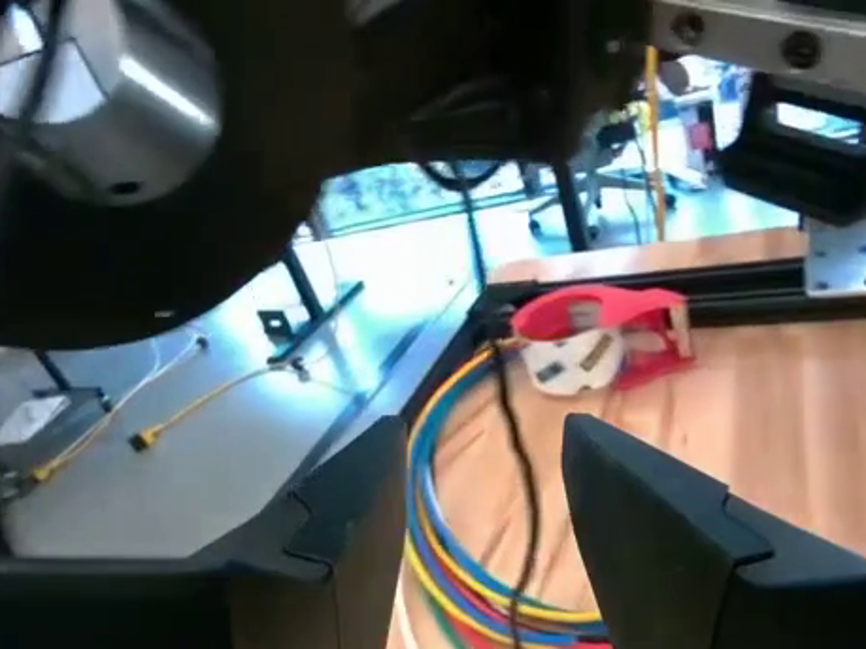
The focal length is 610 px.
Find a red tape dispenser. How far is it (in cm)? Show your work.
Pixel: (606, 332)
Edge pixels: (524, 346), (687, 326)
Span in pixels = √((687 − 524)² + (346 − 326)²) = 164 px
True span ≈ 12.1 cm
Depth = focal length × true span ÷ span in pixels = 610 × 12.1 ÷ 164 = 45.0 cm
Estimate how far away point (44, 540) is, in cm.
214.3
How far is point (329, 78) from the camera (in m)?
0.113
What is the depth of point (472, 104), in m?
0.131
